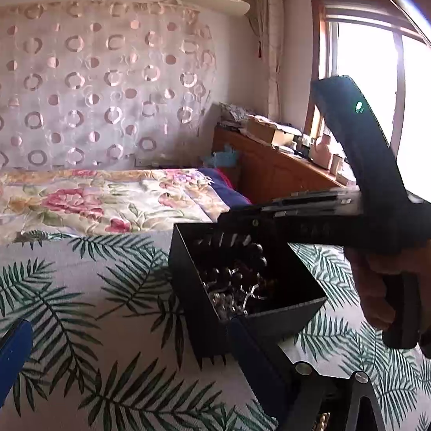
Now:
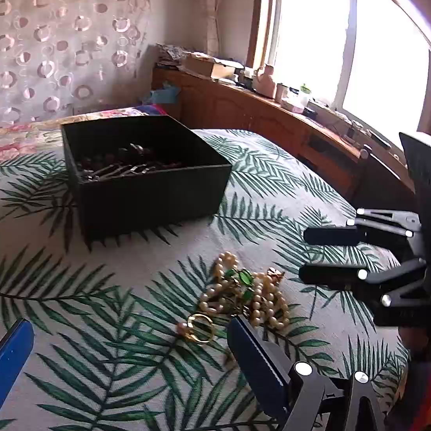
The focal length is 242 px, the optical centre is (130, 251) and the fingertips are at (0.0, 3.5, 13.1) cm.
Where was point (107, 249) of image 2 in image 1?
[215, 366]
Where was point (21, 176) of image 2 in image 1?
[120, 263]
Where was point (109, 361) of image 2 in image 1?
out of view
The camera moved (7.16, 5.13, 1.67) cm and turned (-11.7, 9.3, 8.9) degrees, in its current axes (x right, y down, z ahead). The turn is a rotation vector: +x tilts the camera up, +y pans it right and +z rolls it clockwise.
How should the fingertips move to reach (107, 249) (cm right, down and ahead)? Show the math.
Same point in image 1: (215, 366)
Lens distortion: too large to triangulate
Depth by eye ≈ 19.2 cm
Right of the camera = (x − centre x) × depth ÷ focal length = (107 − 130) × 19.2 ÷ 242 = -1.8 cm
Down from the camera = (y − centre y) × depth ÷ focal length = (249 − 251) × 19.2 ÷ 242 = -0.2 cm
Offset = (right, down, depth) − fingertips = (-1.8, -0.2, 19.2) − (0.0, 3.5, 13.1) = (-1.8, -3.7, 6.1) cm
Between the fingers? no
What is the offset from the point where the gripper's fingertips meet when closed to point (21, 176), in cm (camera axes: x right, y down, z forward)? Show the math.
Same point in image 1: (120, 263)
Lens distortion: too large to triangulate
Depth by eye ≈ 26.0 cm
Right of the camera ≈ -13.1 cm
Down from the camera ≈ -9.0 cm
Offset = (right, down, depth) − fingertips = (-13.1, -9.0, 26.0) − (0.0, 3.5, 13.1) = (-13.1, -12.5, 12.9) cm
Between the fingers? no
